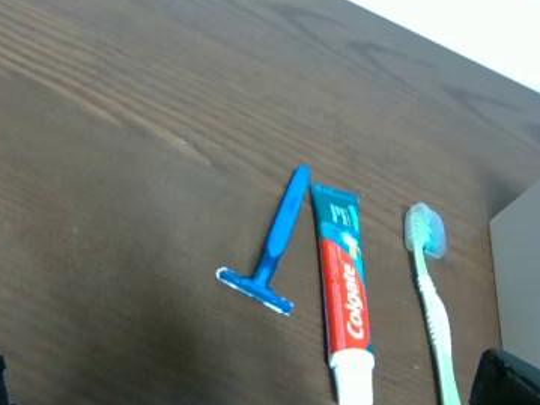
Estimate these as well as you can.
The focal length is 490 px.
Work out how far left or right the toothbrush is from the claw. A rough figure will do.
Roughly 131 millimeters right.
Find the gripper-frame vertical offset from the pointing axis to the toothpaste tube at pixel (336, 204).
Move the gripper 65 millimeters down.
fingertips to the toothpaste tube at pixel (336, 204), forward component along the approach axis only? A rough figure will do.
214 millimeters.
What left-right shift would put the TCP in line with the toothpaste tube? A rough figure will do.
From here, 68 millimeters right.
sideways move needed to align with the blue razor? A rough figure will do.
12 millimeters right, roughly.
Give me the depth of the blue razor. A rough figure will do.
Maybe 261 millimeters.
